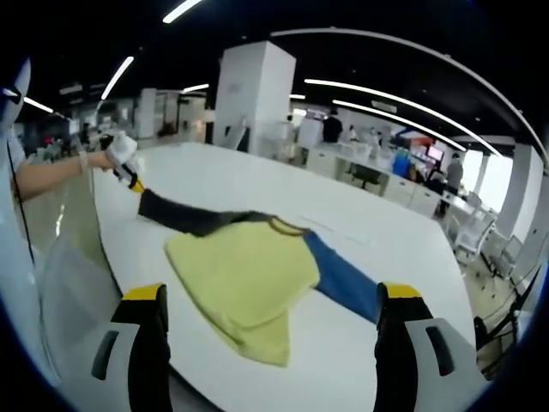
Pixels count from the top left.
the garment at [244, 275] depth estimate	37 centimeters
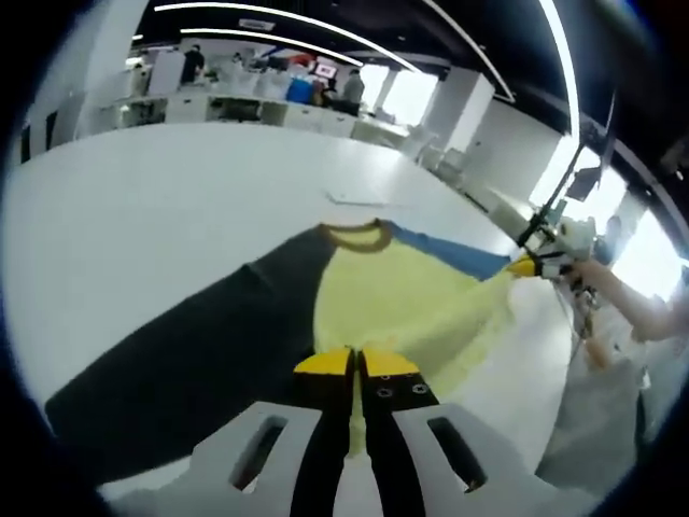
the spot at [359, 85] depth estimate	378 centimeters
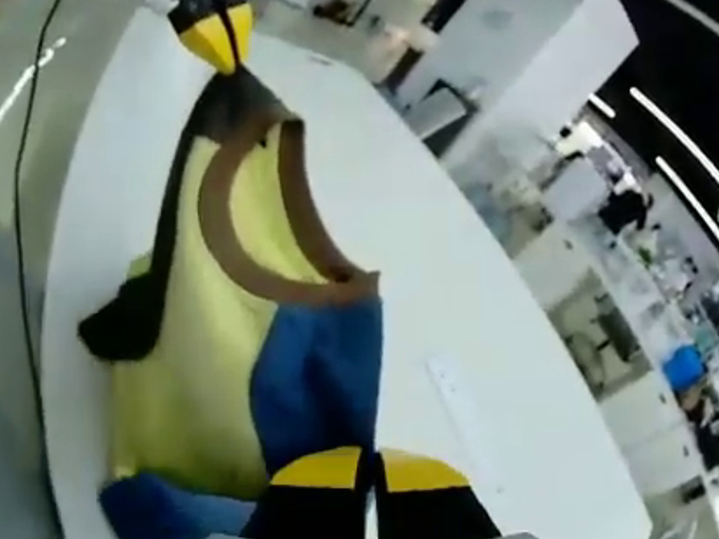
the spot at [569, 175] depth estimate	218 centimeters
